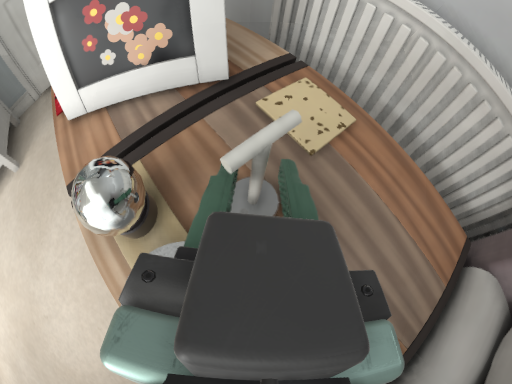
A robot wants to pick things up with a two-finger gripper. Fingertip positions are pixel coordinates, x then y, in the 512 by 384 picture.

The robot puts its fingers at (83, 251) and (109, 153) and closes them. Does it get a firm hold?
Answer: Yes

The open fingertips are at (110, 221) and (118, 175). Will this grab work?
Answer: No

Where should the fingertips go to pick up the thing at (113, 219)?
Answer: [[87, 244], [140, 155]]

